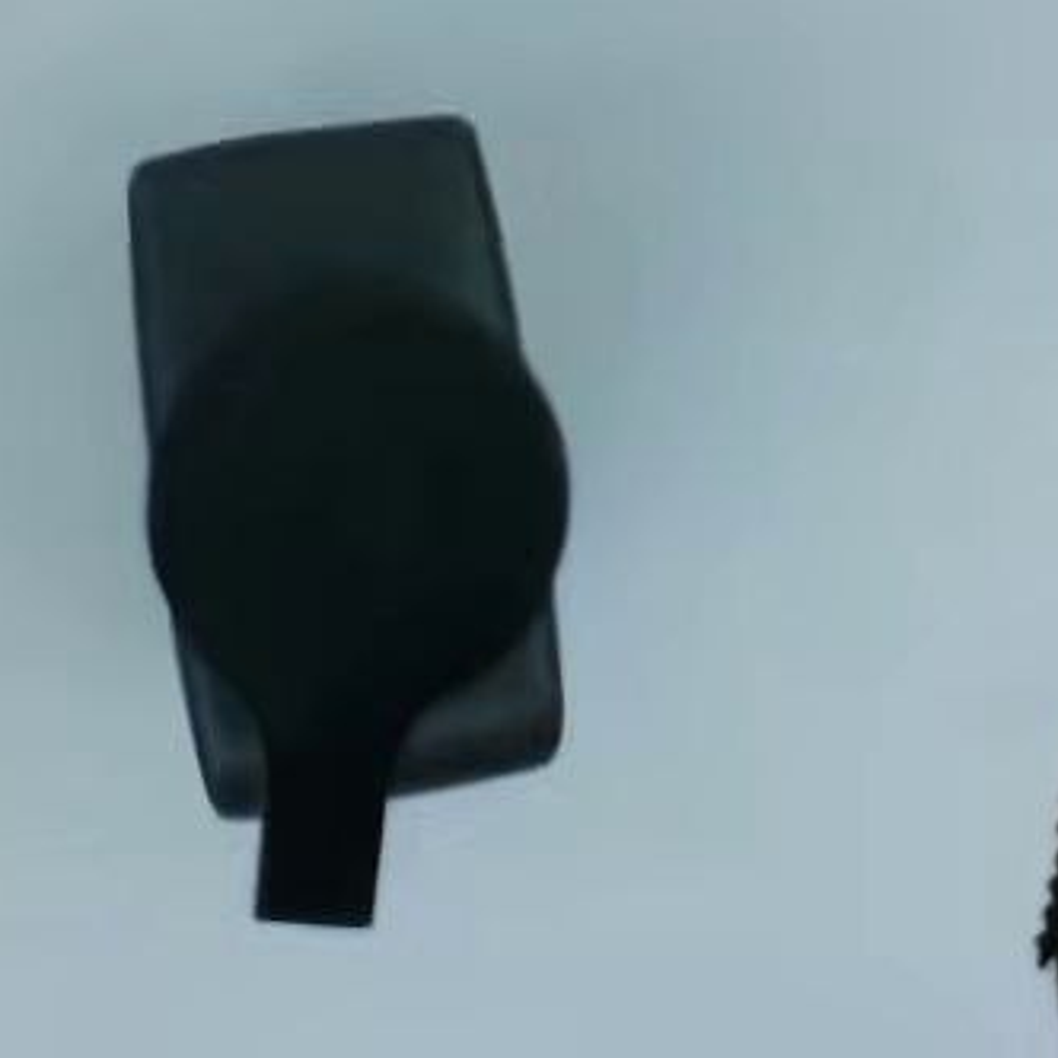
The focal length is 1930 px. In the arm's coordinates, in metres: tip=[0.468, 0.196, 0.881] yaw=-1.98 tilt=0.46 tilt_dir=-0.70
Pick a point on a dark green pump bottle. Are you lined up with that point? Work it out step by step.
Dark green pump bottle: at (345, 457)
Going straight down, the gripper lands at: (400, 730)
Gap right in the picture ≈ -0.004 m
Gap up in the picture ≈ 0.020 m
Picture right, in the arm's axes = (cos(yaw), sin(yaw)) = (cos(-1.98), sin(-1.98)) = (-0.398, -0.917)
Picture up, in the arm's axes = (-sin(yaw), cos(yaw)) = (0.917, -0.398)
Move = gap right × picture right + gap up × picture up = -0.004 × (-0.398, -0.917) + 0.020 × (0.917, -0.398) = (0.020, -0.004) m
New position = tip + move = (0.468, 0.196) + (0.020, -0.004) = (0.488, 0.192) m
Length of the move = √(0.020² + (-0.004)²) = 0.02040 m
Lined up (within 0.02 m)? 0.02040 ≥ 0.02, so no
